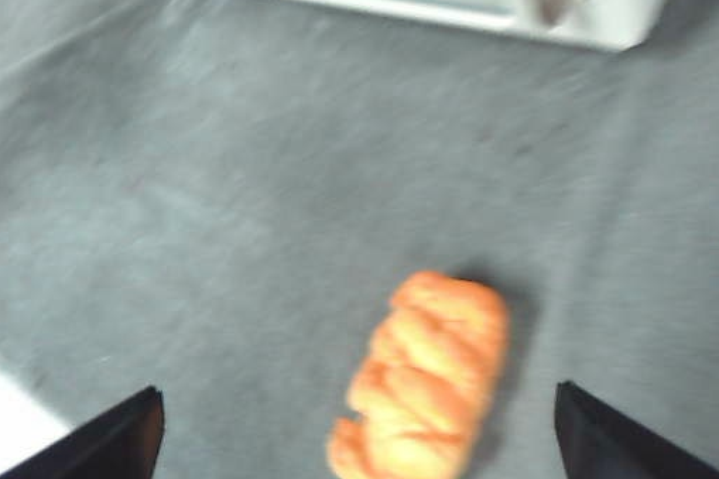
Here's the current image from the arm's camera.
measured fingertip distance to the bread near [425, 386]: 6 inches
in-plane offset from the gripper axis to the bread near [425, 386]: right: 1 inch / down: 3 inches
